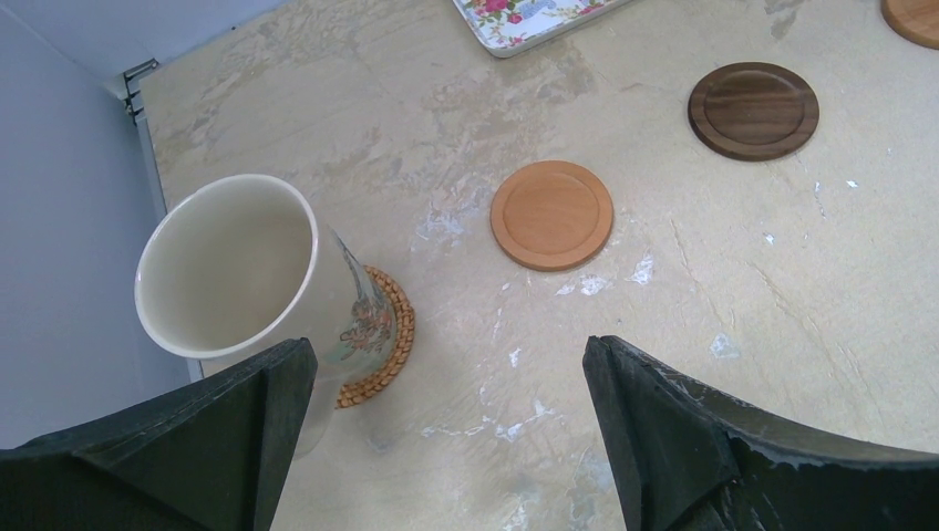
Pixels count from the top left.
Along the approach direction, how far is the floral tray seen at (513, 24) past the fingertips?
Close to 37.9 centimetres.
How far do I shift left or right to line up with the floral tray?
About 4.2 centimetres to the right.
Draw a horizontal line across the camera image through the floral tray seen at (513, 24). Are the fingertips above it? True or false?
False.
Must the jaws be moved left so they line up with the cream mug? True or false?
true
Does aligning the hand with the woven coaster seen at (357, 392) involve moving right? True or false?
false
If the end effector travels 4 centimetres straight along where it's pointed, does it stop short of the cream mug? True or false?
true
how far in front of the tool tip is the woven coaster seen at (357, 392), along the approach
Looks like 7.8 centimetres.
